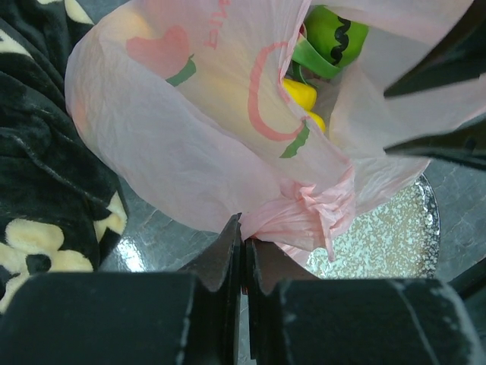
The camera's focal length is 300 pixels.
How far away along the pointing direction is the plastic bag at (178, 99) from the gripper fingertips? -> about 5.2 in
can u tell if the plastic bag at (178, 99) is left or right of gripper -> left
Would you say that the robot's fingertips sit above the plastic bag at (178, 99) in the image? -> no
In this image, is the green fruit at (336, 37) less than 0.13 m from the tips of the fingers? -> no
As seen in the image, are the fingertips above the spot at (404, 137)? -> no
